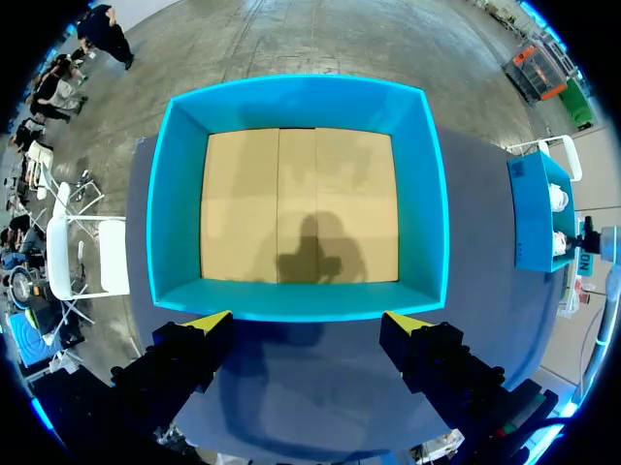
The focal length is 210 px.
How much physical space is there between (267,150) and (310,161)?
7.9cm

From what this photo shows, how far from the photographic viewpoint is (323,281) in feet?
1.112

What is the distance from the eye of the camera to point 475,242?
345 millimetres

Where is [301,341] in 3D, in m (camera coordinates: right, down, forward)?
(-0.014, 0.192, 0.343)

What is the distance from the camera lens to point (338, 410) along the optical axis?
1.129ft

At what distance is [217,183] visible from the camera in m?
0.336

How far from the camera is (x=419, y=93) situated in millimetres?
203

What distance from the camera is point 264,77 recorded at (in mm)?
209

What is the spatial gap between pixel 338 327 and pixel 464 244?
12.39 inches

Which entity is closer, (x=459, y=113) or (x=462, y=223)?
(x=462, y=223)

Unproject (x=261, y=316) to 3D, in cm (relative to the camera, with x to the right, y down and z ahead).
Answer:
(-5.0, 8.4, 20.3)

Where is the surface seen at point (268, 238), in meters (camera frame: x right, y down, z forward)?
(-0.067, 0.002, 0.338)

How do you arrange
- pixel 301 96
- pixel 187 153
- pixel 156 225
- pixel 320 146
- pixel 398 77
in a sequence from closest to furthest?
1. pixel 156 225
2. pixel 301 96
3. pixel 187 153
4. pixel 320 146
5. pixel 398 77

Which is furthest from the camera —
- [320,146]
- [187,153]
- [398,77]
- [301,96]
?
[398,77]

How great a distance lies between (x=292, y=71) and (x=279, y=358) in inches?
64.25

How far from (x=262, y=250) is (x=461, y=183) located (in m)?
0.432

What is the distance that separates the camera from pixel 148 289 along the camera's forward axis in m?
0.340

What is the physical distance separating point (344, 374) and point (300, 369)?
9.1 centimetres

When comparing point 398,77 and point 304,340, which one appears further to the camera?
point 398,77

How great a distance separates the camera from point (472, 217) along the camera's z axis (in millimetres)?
345

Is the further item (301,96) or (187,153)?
(187,153)

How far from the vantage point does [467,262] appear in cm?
34.5

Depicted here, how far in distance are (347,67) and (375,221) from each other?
4.874 feet
